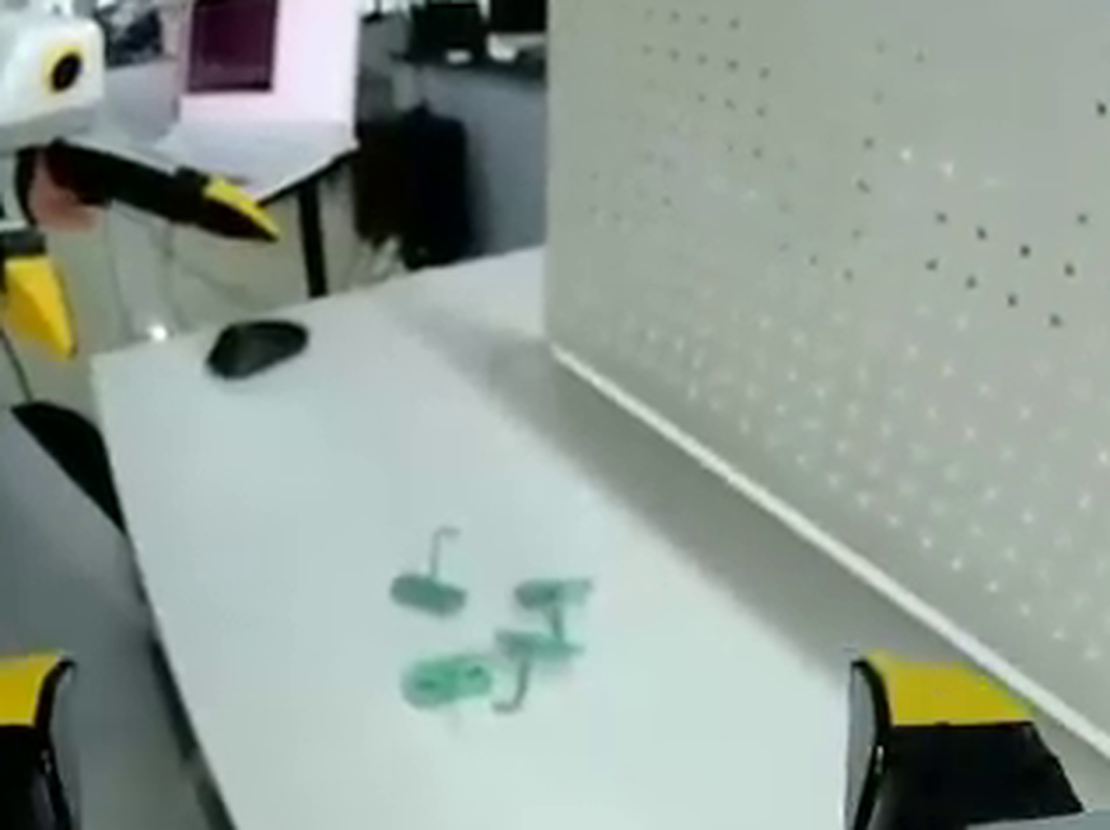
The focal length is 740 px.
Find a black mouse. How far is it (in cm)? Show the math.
Pixel: (257, 348)
Edge pixels: (211, 350), (306, 350)
Size in pixels = 306 − 211 = 95 px
True size ≈ 8.7 cm
Distance from the camera = focal length × true size / size in pixels = 740 × 8.7 / 95 = 67.8 cm
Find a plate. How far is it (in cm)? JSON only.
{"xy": [1045, 299], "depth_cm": 27.1}
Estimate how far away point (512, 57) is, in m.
2.88
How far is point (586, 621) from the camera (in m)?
0.39
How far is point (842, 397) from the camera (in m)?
0.40
